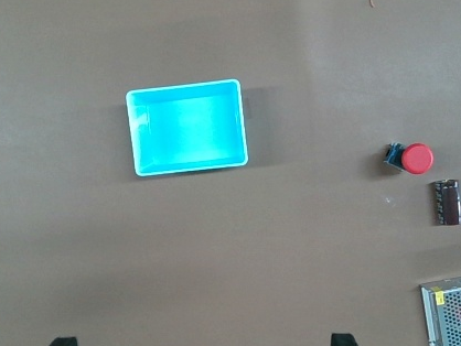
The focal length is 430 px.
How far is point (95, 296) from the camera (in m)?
0.626
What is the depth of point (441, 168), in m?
0.599
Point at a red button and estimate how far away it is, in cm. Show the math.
Pixel: (418, 157)
Edge pixels: (401, 158), (432, 158)
Size in pixels = 432 - 401 = 31 px
True size ≈ 3.8 cm
Distance from the camera = focal length * true size / size in pixels = 430 * 3.8 / 31 = 52.7 cm
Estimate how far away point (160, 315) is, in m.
0.626
